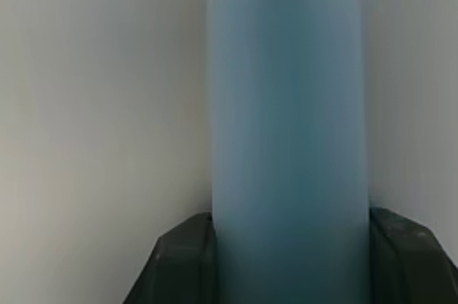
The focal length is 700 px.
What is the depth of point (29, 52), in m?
0.133
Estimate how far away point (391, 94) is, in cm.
12.7
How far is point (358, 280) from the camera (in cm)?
11.1
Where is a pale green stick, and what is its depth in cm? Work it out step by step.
Pixel: (285, 138)
Edges: (214, 228), (366, 221)
Span in the image = √((366 - 214)² + (228 - 221)²) = 152 px
Physical span ≈ 2.4 cm
Depth = focal length × physical span / span in the image = 700 × 2.4 / 152 = 11.1 cm
